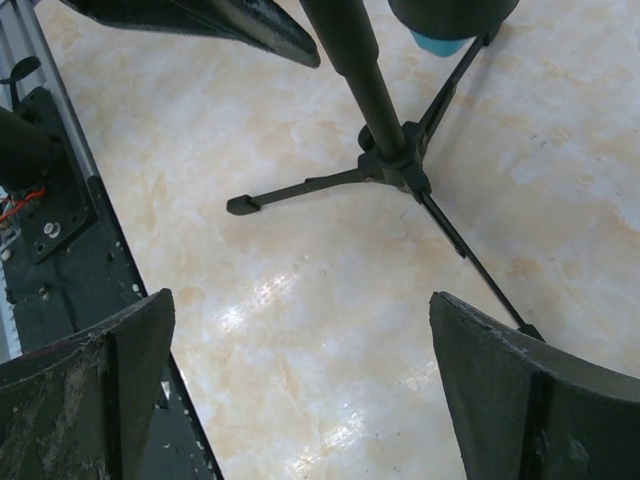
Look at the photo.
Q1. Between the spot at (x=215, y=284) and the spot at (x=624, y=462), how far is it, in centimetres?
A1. 26.3 centimetres

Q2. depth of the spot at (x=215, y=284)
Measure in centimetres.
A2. 29.7 centimetres

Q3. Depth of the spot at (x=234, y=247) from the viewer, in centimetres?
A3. 30.0 centimetres

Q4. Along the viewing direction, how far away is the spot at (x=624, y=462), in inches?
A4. 2.3 inches

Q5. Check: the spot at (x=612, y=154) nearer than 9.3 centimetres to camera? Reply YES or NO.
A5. NO

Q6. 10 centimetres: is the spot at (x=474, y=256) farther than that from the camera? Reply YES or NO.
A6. YES

